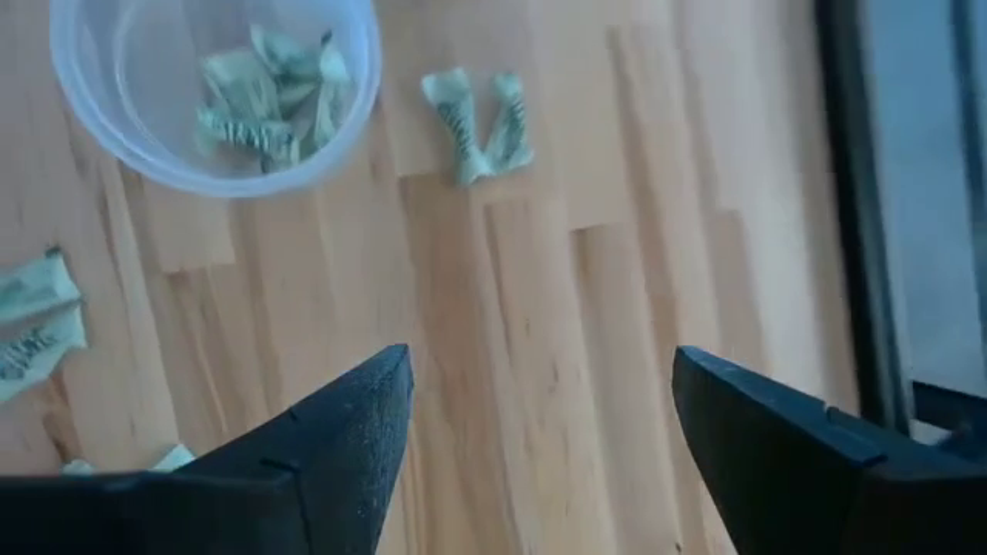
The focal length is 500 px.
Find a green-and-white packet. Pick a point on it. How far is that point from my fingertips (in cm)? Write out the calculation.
Where the fingertips would meet: at (553, 364), depth ≈ 10.9 cm
Green-and-white packet: at (448, 90), depth ≈ 26.8 cm
Ahead = object depth - fingertip depth = 26.8 - 10.9 = 15.9 cm
Right of the fingertips ≈ -4.1 cm
Down from the fingertips ≈ -12.0 cm
Straight-line distance = √(ahead² + right² + down²) = √(15.9² + (-4.1)² + (-12.0)²) = 20.3 cm
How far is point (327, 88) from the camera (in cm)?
24.4
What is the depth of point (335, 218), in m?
0.266
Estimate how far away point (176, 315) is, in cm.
25.2
